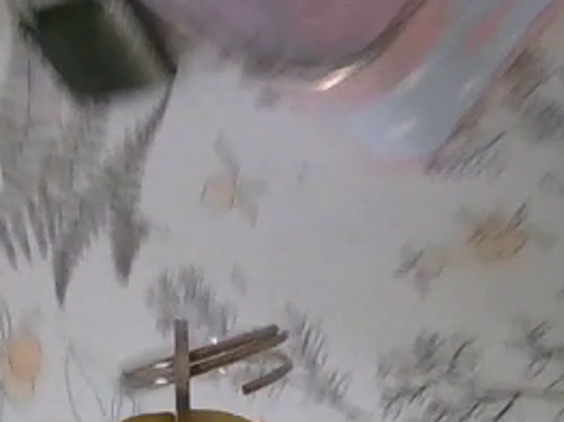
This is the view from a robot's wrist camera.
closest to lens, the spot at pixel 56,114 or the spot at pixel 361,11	The spot at pixel 361,11
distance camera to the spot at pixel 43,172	221 millimetres
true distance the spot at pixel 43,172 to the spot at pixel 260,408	85 millimetres
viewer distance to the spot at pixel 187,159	209 millimetres
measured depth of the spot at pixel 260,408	194 millimetres
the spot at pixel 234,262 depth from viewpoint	201 millimetres
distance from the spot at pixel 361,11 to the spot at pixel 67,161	122 millimetres
